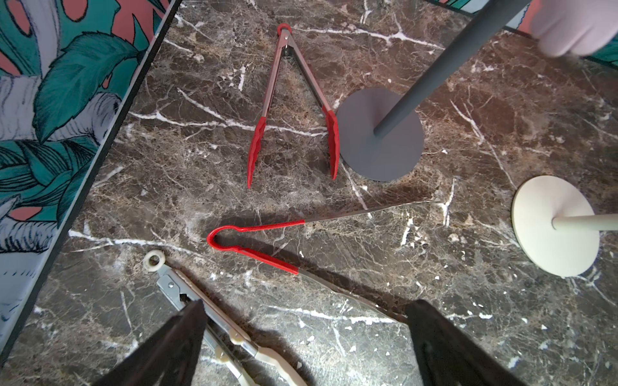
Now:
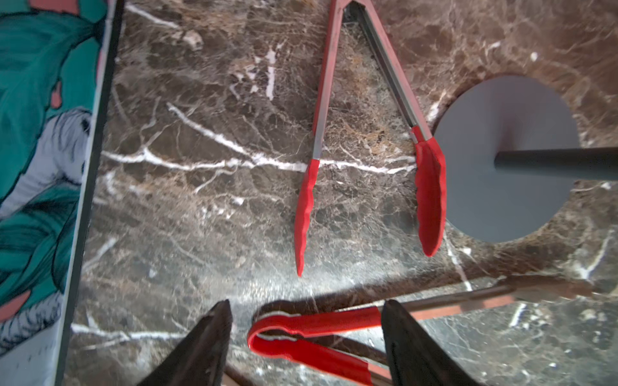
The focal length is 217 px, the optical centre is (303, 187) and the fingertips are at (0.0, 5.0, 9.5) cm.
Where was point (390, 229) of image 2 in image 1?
[313, 171]
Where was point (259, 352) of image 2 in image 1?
[215, 247]
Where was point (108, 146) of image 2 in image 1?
[133, 108]
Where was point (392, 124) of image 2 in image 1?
[312, 108]
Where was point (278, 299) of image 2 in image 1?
[233, 216]
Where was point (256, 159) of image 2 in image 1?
[228, 122]
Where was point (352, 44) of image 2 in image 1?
[289, 67]
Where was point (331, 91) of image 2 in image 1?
[274, 85]
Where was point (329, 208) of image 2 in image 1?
[273, 155]
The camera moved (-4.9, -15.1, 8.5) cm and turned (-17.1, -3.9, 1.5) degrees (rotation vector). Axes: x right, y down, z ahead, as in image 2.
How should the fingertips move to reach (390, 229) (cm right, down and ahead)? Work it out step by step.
Match in image 1: (313, 171)
Lens distortion: small
Without the rotation = (313, 171) rotated by (17.1, 3.9, -1.5) degrees = (328, 102)
Disparity in y = 102 - 229 = -127 px
Pixels from centre = 102 - 187 = -85 px
Depth = (focal length * move down - pixels from centre * move ahead) / disparity = (217 * (-15.1) - (-85) * 8.5) / (-127) = (-3276.7 - (-722.5)) / (-127) = -2554.2 / (-127) = 20.1 cm
Right of the camera: about 8.1 cm
Down from the camera: about 3.7 cm
Offset = (right, down, depth) - fingertips = (8.1, 3.7, 20.1) - (0.0, 5.0, 9.5) = (8.1, -1.3, 10.6) cm
Is that point where the fingertips would close? no
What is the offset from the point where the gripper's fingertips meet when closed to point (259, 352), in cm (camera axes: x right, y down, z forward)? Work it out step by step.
Match in image 1: (215, 247)
Lens distortion: small
Without the rotation = (215, 247) rotated by (17.1, 3.9, -1.5) degrees = (235, 182)
Disparity in y = 182 - 352 = -170 px
Pixels from centre = 182 - 187 = -5 px
Depth = (focal length * move down - pixels from centre * move ahead) / disparity = (217 * (-15.1) - (-5) * 8.5) / (-170) = (-3276.7 - (-42.5)) / (-170) = -3234.2 / (-170) = 19.0 cm
Right of the camera: about -3.9 cm
Down from the camera: about 13.6 cm
Offset = (right, down, depth) - fingertips = (-3.9, 13.6, 19.0) - (0.0, 5.0, 9.5) = (-3.9, 8.6, 9.5) cm
Is that point where the fingertips would close? no
